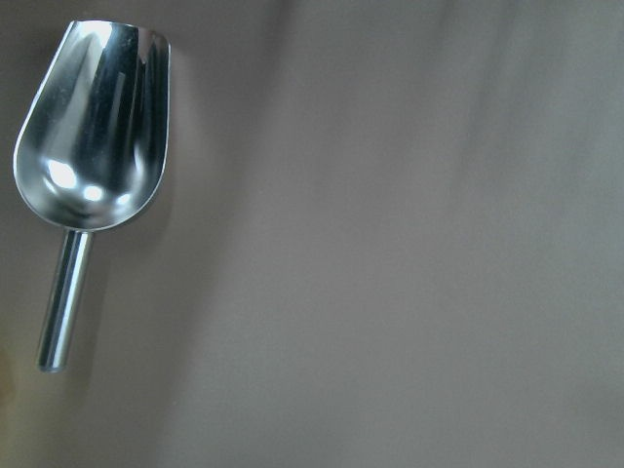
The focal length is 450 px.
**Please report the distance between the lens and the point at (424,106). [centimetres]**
32.3 cm

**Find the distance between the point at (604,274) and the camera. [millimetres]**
336 mm

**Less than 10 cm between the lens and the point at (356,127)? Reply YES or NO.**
NO

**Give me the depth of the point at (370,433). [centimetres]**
35.3 cm

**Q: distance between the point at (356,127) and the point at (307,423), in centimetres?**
23.0 cm

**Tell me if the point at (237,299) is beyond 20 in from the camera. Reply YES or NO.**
NO

